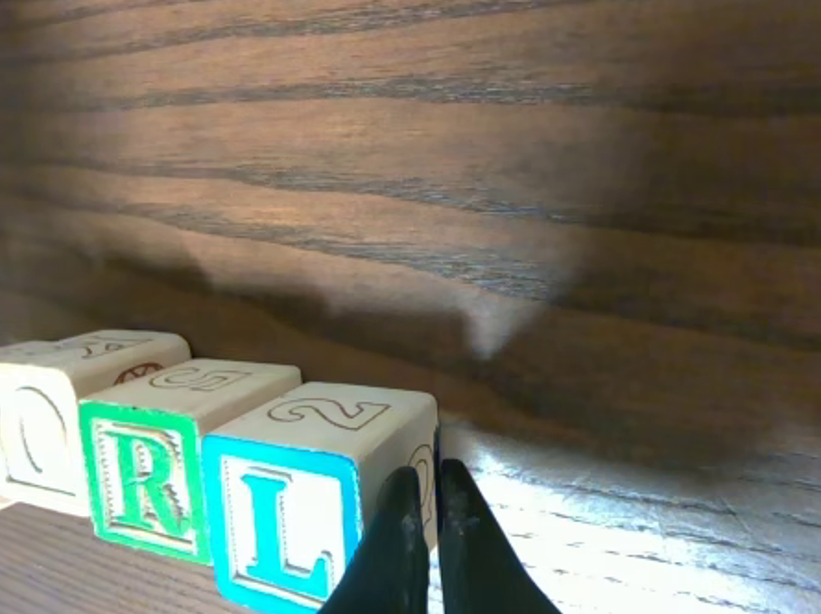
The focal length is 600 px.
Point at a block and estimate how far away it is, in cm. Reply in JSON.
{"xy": [148, 417], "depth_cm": 10.1}
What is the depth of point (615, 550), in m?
0.10
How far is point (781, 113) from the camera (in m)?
0.08
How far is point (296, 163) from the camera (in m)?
0.12
